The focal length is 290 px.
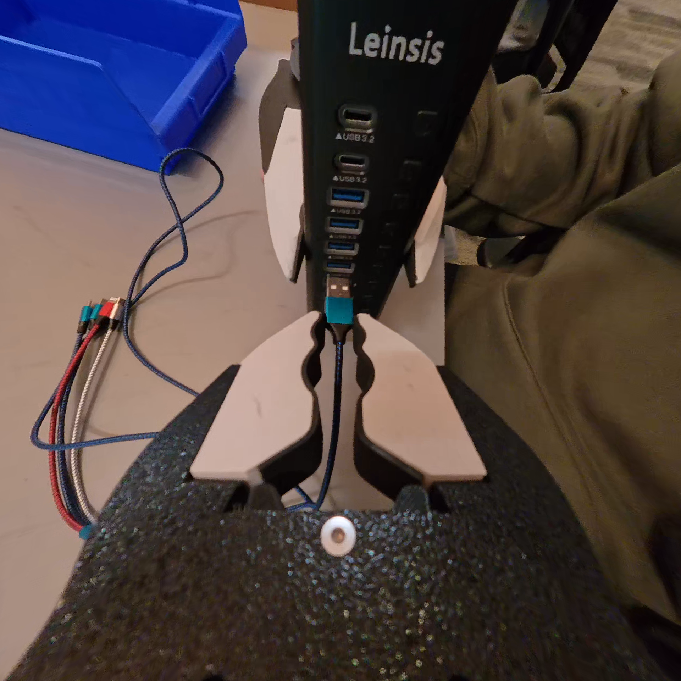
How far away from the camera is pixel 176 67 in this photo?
35.4cm

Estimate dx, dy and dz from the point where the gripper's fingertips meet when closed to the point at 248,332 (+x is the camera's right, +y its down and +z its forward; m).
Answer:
(-0.082, 0.003, 0.112)

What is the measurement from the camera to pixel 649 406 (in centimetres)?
19.2

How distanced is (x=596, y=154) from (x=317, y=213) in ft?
0.895

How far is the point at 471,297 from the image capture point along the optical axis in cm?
28.5

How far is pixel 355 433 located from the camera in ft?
0.242

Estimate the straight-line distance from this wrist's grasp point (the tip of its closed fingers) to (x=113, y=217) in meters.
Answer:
0.283

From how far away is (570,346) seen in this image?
0.733 ft

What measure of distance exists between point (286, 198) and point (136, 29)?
1.422ft

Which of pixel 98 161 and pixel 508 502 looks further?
pixel 98 161

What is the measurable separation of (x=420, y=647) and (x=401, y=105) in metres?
0.114

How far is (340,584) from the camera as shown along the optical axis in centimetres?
4.4

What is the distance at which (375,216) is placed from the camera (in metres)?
0.115

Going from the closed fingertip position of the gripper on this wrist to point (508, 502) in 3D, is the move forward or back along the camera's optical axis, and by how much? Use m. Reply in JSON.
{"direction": "back", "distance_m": 0.085}

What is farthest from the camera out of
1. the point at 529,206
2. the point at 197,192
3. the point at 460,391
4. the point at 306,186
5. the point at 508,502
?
the point at 197,192

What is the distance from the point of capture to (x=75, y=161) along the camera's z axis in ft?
0.975

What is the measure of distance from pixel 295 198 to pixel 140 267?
198mm

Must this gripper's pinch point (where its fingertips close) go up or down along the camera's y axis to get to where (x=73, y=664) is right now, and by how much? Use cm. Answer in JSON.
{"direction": "down", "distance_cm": 5.3}

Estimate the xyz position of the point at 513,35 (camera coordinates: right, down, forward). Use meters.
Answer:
(0.453, -0.799, 0.748)

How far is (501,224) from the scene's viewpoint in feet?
0.929

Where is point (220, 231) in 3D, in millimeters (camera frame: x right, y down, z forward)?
(-120, -109, 287)

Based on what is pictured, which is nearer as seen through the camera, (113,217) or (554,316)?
(554,316)

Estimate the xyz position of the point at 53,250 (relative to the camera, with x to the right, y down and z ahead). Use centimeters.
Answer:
(-26.4, -8.3, 26.3)

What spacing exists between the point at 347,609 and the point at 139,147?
1.225ft

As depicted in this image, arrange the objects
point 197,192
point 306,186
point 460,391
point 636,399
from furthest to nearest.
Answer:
point 197,192 > point 636,399 > point 306,186 > point 460,391

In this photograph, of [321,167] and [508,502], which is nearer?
[508,502]

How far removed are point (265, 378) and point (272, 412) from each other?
14 mm
